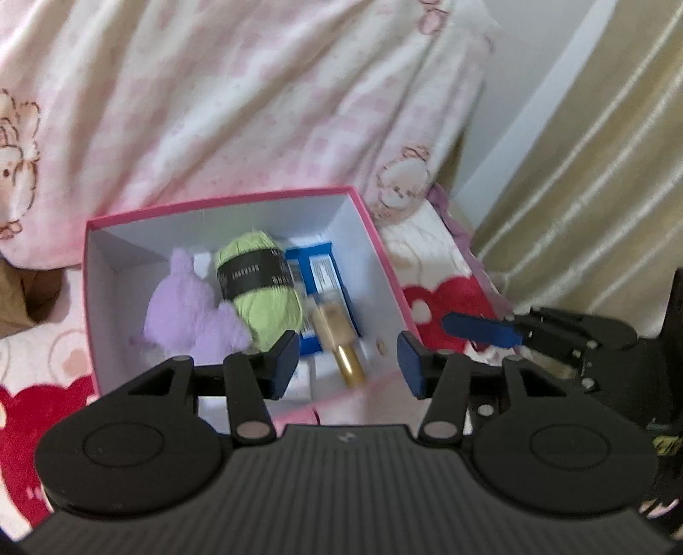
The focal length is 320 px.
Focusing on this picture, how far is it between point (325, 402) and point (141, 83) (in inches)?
14.40

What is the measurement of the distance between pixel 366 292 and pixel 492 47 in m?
0.404

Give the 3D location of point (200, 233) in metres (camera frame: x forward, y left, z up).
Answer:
(0.328, 0.159, 0.040)

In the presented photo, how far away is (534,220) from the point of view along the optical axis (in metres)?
0.694

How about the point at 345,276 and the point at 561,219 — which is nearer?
the point at 345,276

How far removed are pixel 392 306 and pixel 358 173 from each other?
0.566 feet

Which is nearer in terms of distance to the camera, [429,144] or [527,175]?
[429,144]

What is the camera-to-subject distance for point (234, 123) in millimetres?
278

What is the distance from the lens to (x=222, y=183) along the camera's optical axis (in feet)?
1.060

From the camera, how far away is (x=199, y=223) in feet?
1.024

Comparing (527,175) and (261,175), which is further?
(527,175)

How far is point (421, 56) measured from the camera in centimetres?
31.2

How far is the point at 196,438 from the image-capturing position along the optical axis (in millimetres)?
55

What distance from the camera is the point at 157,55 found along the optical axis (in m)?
0.188

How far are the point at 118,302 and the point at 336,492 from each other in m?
0.369

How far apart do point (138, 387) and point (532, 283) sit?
91.1 cm

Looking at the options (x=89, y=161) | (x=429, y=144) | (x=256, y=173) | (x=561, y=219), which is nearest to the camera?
(x=89, y=161)

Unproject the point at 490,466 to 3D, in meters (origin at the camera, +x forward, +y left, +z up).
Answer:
(0.048, -0.028, -0.038)

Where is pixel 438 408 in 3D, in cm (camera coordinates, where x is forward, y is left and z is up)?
(6.8, -2.2, -3.3)

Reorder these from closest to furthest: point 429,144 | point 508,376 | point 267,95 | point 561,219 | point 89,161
point 508,376 → point 89,161 → point 267,95 → point 429,144 → point 561,219

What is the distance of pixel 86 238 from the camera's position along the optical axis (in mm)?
224

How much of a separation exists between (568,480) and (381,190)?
41.6cm

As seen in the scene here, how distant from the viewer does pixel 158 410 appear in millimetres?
61
